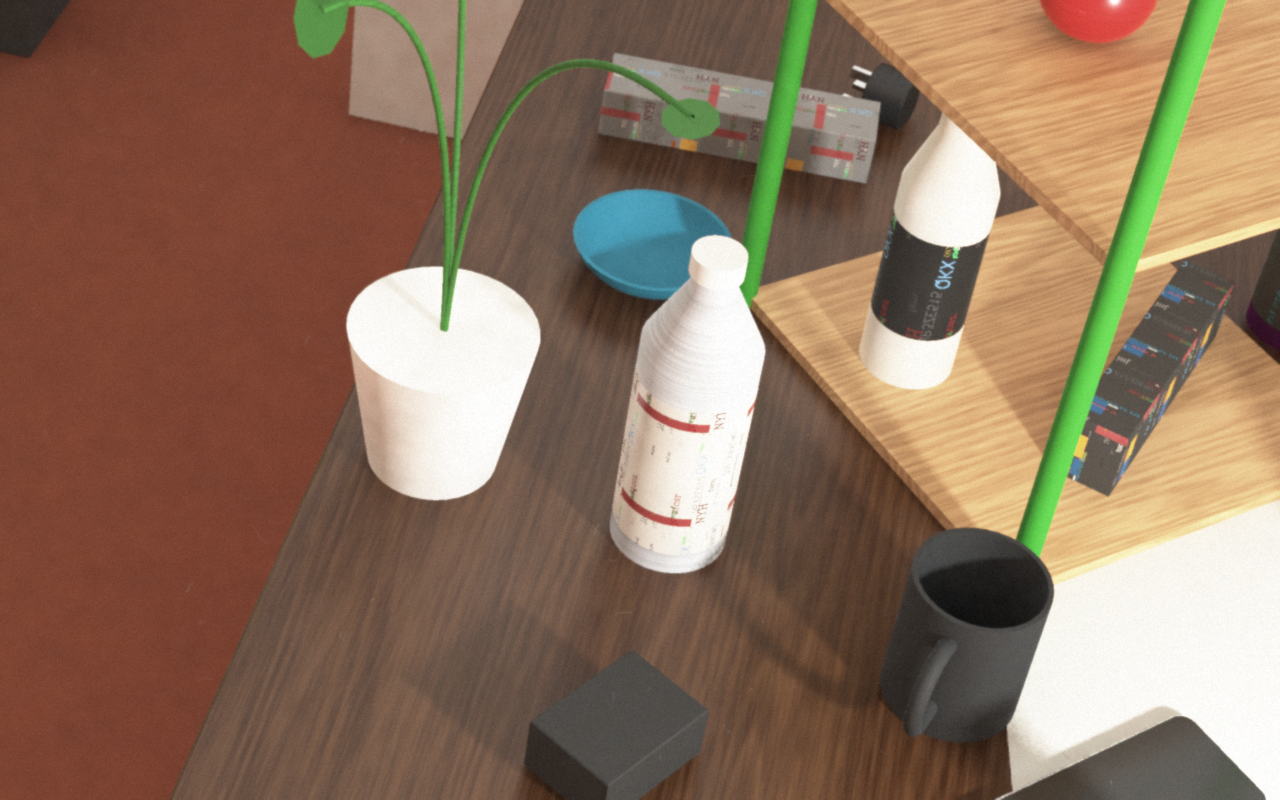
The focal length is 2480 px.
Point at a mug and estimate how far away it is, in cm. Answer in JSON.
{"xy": [958, 658], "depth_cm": 130.9}
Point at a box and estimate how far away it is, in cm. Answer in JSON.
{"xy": [1149, 374], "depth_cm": 151.9}
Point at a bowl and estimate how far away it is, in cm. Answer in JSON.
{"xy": [643, 240], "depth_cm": 164.1}
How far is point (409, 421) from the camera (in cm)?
138.8
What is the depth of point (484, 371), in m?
1.382
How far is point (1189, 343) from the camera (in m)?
1.546
